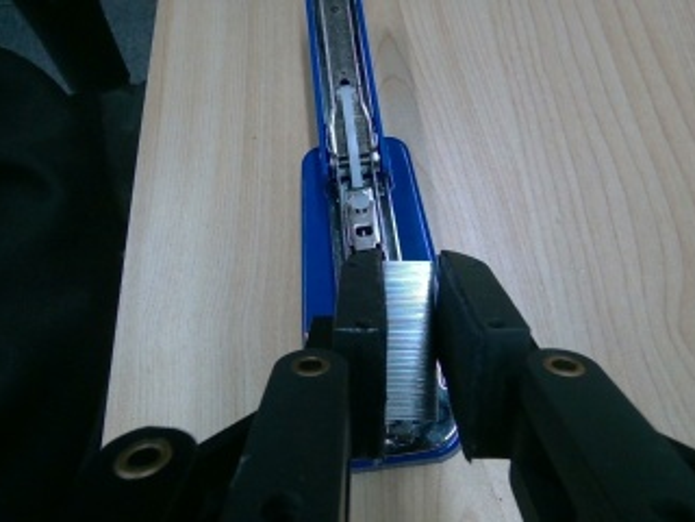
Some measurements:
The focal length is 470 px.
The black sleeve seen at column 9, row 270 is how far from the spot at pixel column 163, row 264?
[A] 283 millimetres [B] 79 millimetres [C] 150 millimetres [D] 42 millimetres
B
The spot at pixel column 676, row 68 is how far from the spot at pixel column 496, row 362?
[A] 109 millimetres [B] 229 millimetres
B
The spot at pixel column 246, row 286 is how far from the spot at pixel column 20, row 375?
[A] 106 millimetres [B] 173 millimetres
A
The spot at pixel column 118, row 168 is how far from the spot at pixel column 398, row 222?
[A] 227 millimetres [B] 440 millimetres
A
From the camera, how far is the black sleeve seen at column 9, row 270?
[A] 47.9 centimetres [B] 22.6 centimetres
B
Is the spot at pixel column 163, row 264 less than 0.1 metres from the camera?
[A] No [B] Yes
A
